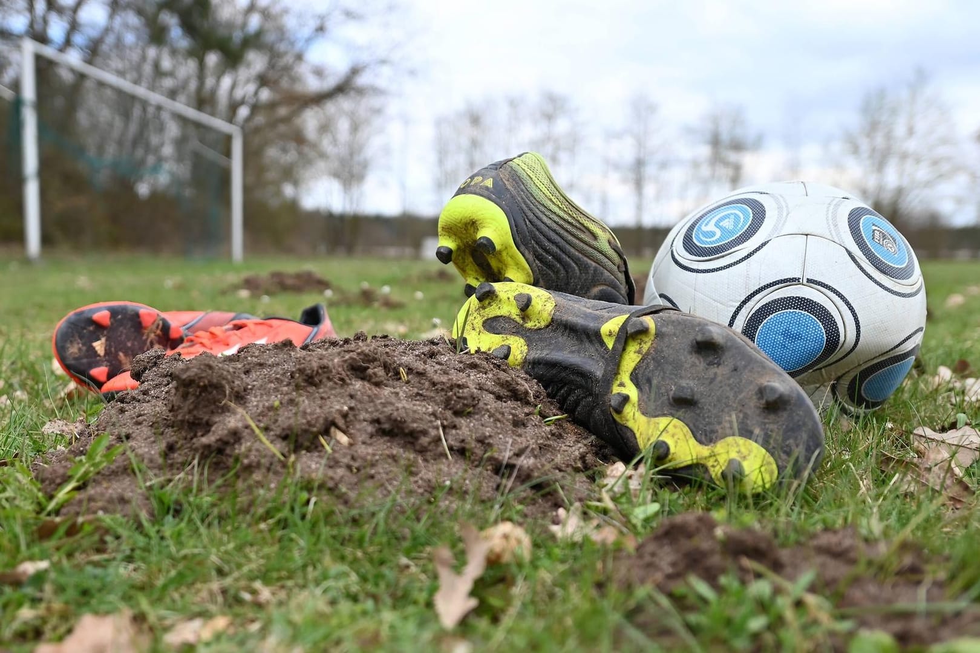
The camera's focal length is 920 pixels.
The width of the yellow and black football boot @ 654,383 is 4.1 inches.
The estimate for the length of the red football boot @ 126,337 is 10.1 inches.
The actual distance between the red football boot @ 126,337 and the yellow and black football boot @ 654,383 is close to 20.3 inches.
